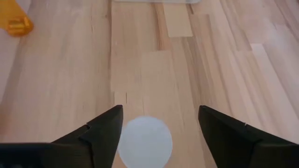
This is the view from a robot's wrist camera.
Q1. What lateral and vertical jog brings the TCP onto the line toward the white cap located at column 145, row 141? Round it.
A1. Left: 0.01 meters and down: 0.03 meters

